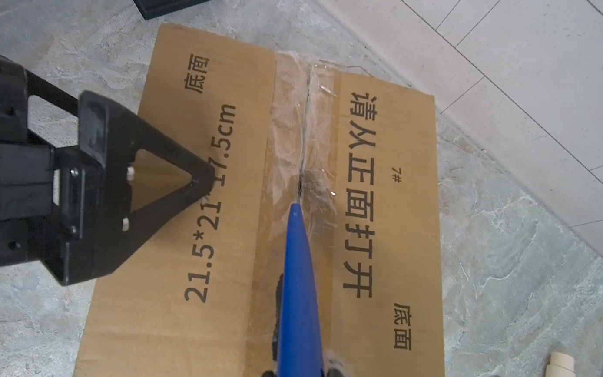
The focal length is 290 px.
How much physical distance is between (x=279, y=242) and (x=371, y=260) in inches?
2.36

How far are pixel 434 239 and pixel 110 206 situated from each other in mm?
192

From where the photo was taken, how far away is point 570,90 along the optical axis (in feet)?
1.360

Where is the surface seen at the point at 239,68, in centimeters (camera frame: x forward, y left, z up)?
(20.9, 4.3, 7.5)

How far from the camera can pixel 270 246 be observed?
0.566ft

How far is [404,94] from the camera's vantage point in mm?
237

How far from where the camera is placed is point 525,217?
49.9 cm

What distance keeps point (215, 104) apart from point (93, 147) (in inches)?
3.74

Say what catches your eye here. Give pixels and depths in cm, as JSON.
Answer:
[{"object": "blue cutter", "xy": [297, 278], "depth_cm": 10.8}]

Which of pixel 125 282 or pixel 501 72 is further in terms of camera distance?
pixel 501 72

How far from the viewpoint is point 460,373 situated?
0.381 metres

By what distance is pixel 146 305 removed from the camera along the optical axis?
5.71 inches

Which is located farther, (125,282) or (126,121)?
(125,282)

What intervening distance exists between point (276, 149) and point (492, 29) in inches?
15.37

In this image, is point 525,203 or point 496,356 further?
point 525,203

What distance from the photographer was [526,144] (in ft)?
1.623

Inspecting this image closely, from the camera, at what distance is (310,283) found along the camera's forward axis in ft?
0.351

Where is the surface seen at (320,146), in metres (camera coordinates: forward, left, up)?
(0.202, -0.012, 0.025)
